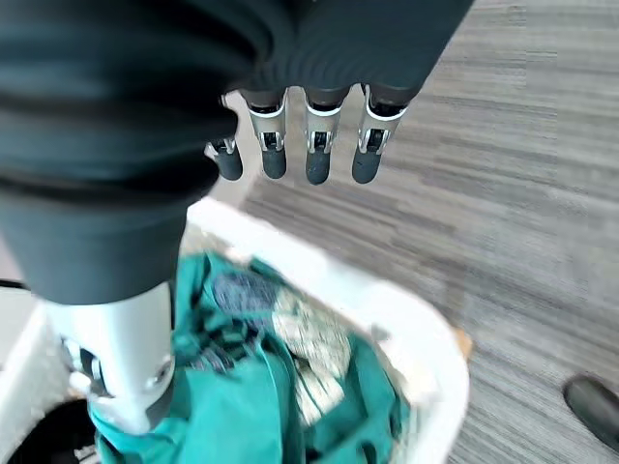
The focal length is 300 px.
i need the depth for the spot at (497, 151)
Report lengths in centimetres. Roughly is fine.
Estimated at 60 centimetres.
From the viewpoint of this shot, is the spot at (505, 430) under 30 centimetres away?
No.
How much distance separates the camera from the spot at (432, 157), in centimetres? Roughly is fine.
Roughly 66 centimetres from the viewpoint.
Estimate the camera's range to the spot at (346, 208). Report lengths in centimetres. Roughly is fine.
The spot at (346, 208) sits about 72 centimetres away.
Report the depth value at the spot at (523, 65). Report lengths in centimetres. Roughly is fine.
About 62 centimetres.
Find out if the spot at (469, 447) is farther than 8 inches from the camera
Yes.
